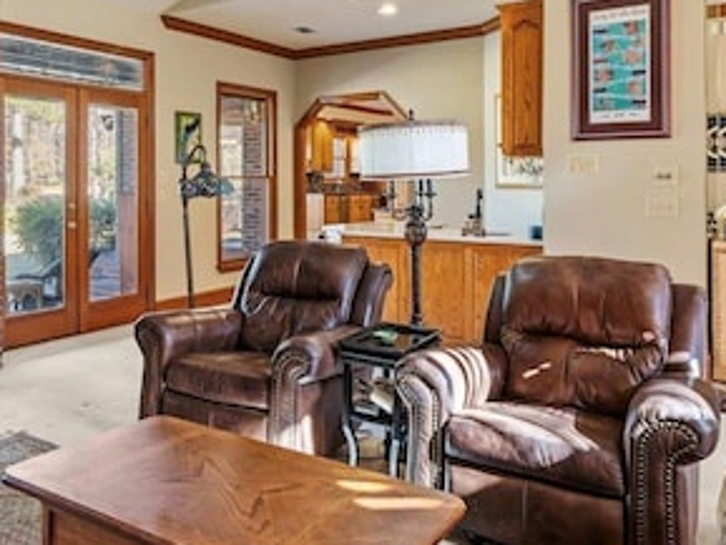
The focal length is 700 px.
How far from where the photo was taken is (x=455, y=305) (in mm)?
5179

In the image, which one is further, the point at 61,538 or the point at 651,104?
the point at 651,104

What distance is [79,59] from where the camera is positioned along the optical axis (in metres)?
5.21

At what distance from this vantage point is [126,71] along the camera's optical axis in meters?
5.62

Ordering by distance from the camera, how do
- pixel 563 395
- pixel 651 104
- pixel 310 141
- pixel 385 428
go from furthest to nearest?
pixel 310 141 → pixel 651 104 → pixel 385 428 → pixel 563 395

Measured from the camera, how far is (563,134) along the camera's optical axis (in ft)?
14.1

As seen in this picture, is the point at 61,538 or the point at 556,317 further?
the point at 556,317

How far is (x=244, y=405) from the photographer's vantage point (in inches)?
120

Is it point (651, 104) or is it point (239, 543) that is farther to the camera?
point (651, 104)

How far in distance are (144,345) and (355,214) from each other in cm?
751

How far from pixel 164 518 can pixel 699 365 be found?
201cm

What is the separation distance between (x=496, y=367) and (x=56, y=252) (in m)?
3.79

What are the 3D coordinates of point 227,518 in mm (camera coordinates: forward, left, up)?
(1792, 349, -604)

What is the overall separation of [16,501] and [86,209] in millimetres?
3188

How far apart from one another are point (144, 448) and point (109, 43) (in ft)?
14.0

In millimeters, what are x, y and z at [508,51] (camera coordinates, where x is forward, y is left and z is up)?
(4658, -950, 1489)

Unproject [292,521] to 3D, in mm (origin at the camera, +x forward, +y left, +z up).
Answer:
(1804, 187, -606)

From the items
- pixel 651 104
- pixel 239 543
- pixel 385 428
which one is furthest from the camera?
pixel 651 104

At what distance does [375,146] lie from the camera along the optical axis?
2.87 metres

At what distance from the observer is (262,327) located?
349cm

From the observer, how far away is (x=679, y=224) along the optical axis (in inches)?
161

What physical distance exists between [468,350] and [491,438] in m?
0.44

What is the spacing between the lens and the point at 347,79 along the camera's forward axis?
7.33m
